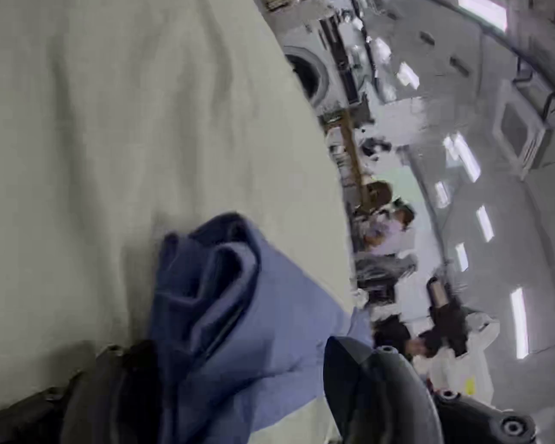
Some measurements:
Is the separation between the spot at pixel (x=396, y=136) and the camera under 10 m? (Y/N)
Y
What's the depth to the spot at pixel (x=403, y=208)? Tell me briefly.
The camera is 2.34 m from the spot at pixel (x=403, y=208).
The spot at pixel (x=324, y=88) and the spot at pixel (x=338, y=52): which one is nearer to the camera? Tell me briefly.
Closer: the spot at pixel (x=338, y=52)
What's the straight distance from the spot at pixel (x=338, y=52) over to the spot at pixel (x=324, y=88)? Tell me briefly.
Roughly 0.24 m in a straight line.
